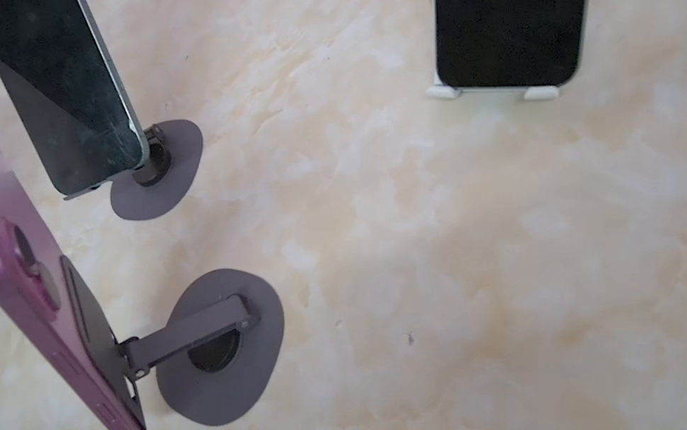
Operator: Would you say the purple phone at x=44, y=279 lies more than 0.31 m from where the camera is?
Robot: nope
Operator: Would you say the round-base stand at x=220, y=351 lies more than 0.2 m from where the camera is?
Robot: yep
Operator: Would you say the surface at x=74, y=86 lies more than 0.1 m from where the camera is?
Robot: yep
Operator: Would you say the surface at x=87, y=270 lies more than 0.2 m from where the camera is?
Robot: yep
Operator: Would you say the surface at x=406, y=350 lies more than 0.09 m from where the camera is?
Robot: yep
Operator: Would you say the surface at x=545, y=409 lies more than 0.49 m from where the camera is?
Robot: nope
